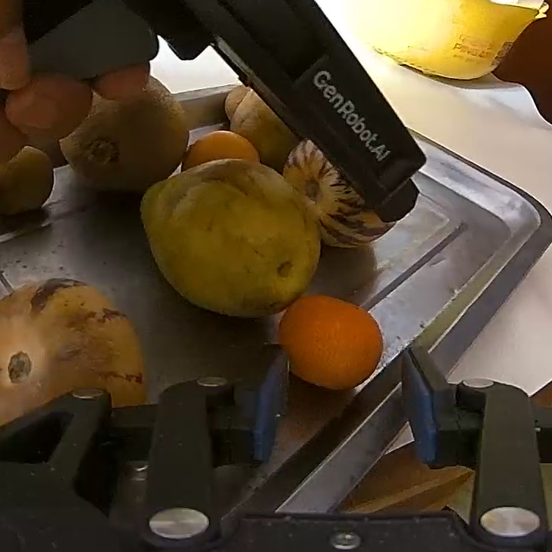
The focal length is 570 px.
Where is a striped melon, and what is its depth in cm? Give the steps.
Position in the image: (345, 223)
Edges: (287, 160), (368, 243)
Size in pixels = √((368 − 287)² + (243 − 160)²) = 116 px
Actual size ≈ 4.9 cm
Depth = focal length × actual size ÷ size in pixels = 570 × 4.9 ÷ 116 = 24.1 cm
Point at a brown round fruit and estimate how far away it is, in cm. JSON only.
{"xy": [51, 339], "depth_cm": 11.3}
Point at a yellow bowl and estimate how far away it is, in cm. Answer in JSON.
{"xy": [450, 32], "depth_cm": 46.3}
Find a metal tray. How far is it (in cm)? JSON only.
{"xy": [445, 268], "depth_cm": 26.4}
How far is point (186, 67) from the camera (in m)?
0.369
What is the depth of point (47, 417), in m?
0.077
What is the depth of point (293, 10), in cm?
11.3
